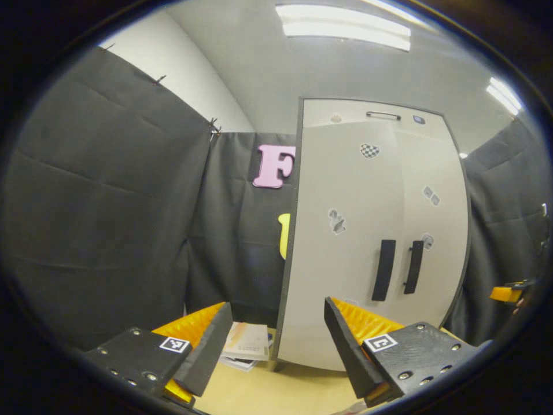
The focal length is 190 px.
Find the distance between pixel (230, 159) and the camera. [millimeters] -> Maybe 1114 millimeters.
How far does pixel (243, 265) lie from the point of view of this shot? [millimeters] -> Roughly 922 millimeters.
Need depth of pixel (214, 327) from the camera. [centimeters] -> Maybe 8.9 centimeters.
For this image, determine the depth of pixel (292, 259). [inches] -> 17.1 inches, roughly.
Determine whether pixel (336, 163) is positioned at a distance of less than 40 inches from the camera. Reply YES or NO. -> YES.
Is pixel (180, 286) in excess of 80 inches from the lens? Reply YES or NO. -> NO.
